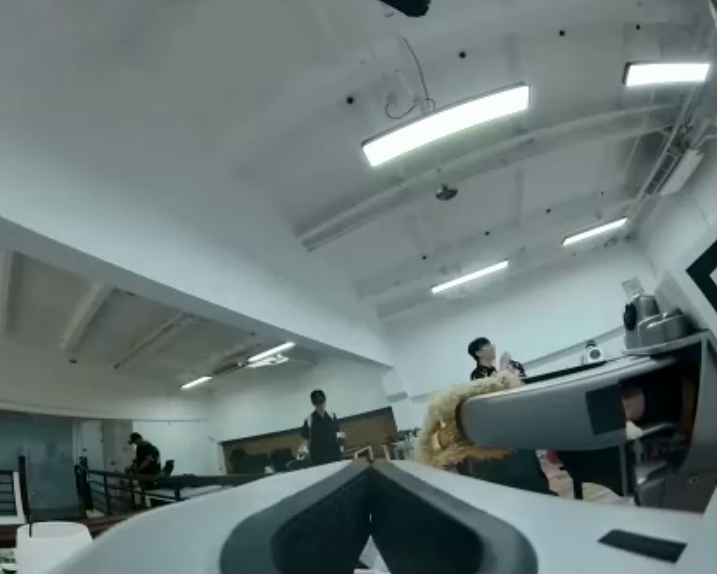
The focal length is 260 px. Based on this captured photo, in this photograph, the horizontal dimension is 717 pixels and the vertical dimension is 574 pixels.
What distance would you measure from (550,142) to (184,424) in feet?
28.334

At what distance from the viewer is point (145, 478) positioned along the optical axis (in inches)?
82.24

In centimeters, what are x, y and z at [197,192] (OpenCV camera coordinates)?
(-121.7, -75.3, 182.9)

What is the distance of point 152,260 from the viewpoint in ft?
4.235

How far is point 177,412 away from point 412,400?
5659 millimetres

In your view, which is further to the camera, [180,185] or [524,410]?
[180,185]

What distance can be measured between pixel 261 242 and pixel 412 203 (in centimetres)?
166.2

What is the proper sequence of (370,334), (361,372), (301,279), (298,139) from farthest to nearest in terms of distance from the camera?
(361,372)
(370,334)
(301,279)
(298,139)

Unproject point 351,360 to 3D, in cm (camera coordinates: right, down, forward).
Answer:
(-10.5, 106.1, 367.8)

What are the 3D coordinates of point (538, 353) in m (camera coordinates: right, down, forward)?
(3.346, 1.140, 4.156)

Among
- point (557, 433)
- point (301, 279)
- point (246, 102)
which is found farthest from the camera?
point (301, 279)

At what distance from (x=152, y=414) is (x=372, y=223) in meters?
6.442

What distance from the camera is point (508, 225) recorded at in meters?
3.843

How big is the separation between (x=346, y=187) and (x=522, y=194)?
2406 millimetres

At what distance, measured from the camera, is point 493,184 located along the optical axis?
3.105 m

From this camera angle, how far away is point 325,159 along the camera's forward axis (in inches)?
101.90

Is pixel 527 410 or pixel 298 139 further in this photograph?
pixel 298 139

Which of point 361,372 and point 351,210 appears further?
point 361,372

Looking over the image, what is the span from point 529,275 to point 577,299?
3.500 ft

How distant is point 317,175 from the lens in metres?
2.713

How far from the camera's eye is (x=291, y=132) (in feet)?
7.417

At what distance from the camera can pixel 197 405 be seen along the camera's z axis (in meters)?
5.669

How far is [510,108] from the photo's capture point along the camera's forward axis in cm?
149.2
